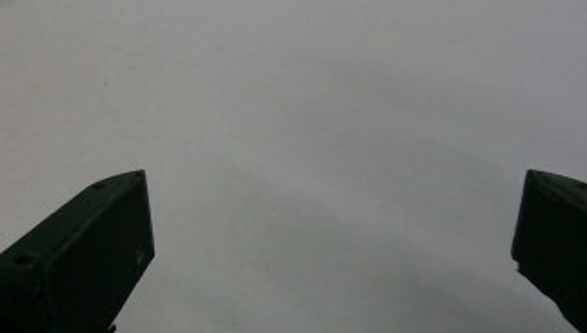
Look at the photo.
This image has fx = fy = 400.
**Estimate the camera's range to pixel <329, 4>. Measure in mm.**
191 millimetres.

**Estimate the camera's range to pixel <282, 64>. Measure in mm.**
172 millimetres.

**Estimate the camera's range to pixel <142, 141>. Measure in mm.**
156 millimetres.

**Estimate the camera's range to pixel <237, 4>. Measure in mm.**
194 millimetres.

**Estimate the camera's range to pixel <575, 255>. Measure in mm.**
75 millimetres.

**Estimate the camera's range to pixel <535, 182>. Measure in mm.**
83 millimetres.

